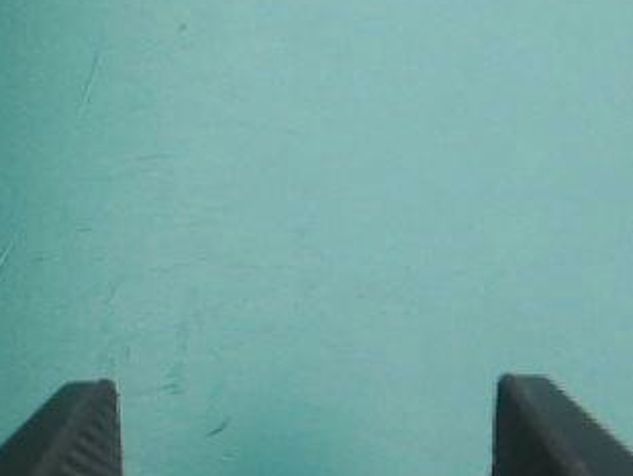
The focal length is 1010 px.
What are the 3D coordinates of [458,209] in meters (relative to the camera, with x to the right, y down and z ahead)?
(0.054, -0.011, 0.389)

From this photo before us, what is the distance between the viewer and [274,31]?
0.399 metres

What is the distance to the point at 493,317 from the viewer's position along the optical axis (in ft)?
1.251

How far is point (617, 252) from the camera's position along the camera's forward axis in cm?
38.9

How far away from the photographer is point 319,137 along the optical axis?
1.284 ft

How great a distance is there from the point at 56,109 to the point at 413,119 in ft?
0.458

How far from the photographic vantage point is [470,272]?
0.384 meters

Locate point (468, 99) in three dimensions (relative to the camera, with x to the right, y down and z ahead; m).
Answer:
(0.060, -0.055, 0.398)

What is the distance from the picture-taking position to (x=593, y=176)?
15.54 inches

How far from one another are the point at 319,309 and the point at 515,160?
97 mm

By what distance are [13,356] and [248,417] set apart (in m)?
0.088

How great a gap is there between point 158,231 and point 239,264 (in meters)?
0.033

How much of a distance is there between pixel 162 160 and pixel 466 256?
122mm

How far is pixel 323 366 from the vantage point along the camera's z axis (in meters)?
0.374

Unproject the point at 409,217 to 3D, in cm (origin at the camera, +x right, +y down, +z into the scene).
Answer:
(3.6, -0.8, 38.7)

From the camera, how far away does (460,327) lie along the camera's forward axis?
38.0 centimetres

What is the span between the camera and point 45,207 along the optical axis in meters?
0.379

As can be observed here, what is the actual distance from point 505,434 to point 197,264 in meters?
0.270
